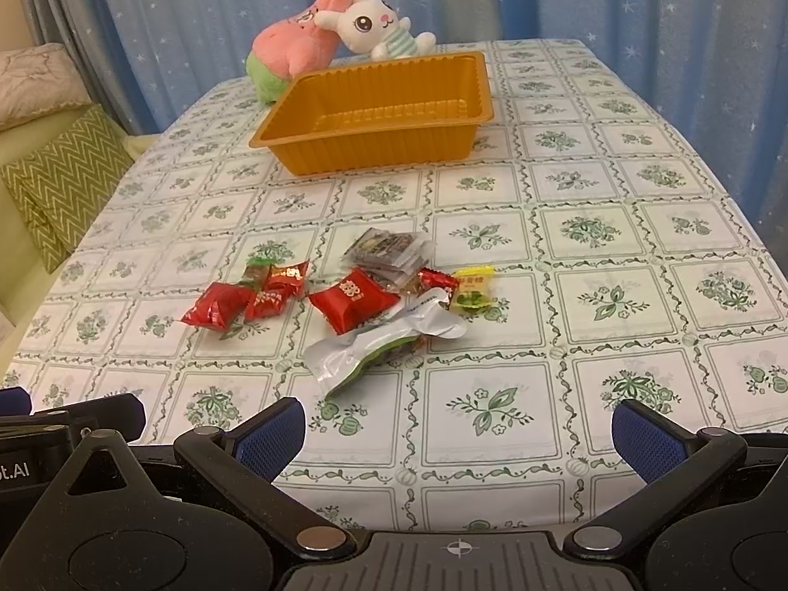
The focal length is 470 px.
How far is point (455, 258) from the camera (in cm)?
40.3
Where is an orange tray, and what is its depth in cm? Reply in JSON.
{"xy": [405, 110], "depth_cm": 62.4}
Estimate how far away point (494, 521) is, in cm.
24.5
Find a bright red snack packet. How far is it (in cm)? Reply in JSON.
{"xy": [223, 301], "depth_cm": 35.4}
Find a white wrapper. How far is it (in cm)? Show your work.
Location: (335, 361)
Edges: (312, 372), (448, 311)
Span in pixels = sqrt((448 - 312)^2 + (372 - 311)^2) = 149 px
Actual span ≈ 10.9 cm
Depth = focal length * actual span / span in pixels = 470 * 10.9 / 149 = 34.4 cm
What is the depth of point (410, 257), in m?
0.363
